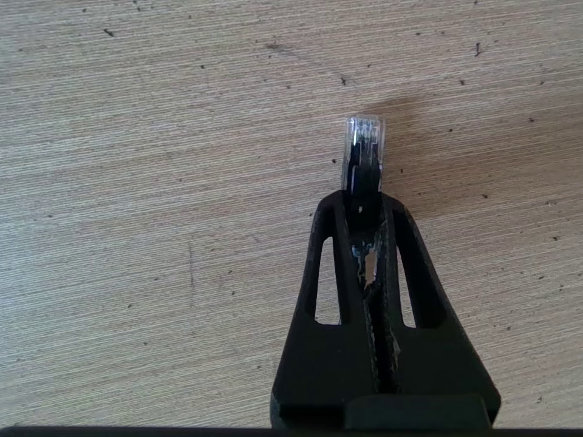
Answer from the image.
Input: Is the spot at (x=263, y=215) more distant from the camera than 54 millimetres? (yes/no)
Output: yes
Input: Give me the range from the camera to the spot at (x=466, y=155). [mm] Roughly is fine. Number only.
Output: 130
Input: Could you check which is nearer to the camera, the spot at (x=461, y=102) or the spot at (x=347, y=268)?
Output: spot at (x=347, y=268)
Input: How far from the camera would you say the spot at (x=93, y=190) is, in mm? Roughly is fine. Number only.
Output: 127
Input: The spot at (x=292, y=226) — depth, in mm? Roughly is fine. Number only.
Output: 133
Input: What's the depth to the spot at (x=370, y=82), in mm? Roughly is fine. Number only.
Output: 120
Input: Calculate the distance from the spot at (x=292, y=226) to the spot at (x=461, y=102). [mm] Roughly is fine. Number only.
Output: 69
